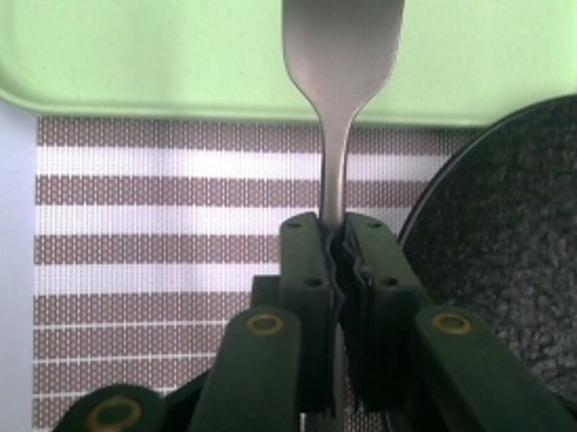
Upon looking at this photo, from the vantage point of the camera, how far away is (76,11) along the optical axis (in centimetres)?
17.6

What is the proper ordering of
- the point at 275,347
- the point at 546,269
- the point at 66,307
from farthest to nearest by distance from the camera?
the point at 546,269 → the point at 66,307 → the point at 275,347

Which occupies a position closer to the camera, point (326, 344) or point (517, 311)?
point (326, 344)

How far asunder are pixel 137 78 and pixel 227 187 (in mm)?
55

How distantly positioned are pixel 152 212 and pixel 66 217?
0.032 metres

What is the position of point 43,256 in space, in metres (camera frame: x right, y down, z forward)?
(-0.093, 0.016, 0.173)

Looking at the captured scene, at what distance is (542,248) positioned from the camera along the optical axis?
0.639 ft

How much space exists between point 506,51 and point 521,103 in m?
0.025

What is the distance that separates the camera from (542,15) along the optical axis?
8.22 inches

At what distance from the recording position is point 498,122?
180 millimetres

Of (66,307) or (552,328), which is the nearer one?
(66,307)

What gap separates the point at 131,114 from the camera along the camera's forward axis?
0.174 meters

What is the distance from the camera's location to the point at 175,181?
0.595 ft

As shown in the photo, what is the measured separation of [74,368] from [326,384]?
5.25 inches

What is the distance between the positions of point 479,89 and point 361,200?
2.90 inches

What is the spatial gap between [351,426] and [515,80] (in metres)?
0.168

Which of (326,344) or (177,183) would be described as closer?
(326,344)

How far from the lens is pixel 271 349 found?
0.217 feet

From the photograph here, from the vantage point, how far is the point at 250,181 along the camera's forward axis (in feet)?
0.611

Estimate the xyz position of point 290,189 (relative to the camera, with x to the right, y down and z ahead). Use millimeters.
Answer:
(1, -11, 189)

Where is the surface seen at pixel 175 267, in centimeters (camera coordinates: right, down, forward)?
(-4.5, 2.0, 18.0)

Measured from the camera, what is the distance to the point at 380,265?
83mm

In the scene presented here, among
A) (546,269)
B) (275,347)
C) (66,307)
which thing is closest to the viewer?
(275,347)
